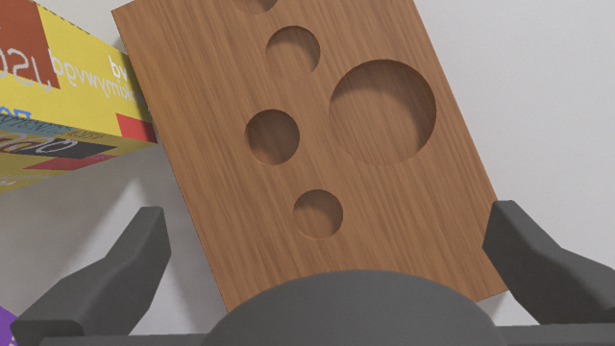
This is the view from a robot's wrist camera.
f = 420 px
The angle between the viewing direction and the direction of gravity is 5°.
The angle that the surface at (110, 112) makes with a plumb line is 0°.
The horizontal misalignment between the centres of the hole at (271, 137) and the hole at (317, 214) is 1.6in.
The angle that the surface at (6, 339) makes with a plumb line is 0°.
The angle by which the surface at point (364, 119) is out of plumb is 90°.
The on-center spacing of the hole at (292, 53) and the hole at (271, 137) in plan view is 1.5in.
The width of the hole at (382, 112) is 1.8in.
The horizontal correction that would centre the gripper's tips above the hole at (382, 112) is 2.0in.
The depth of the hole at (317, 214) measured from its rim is 0.2in.
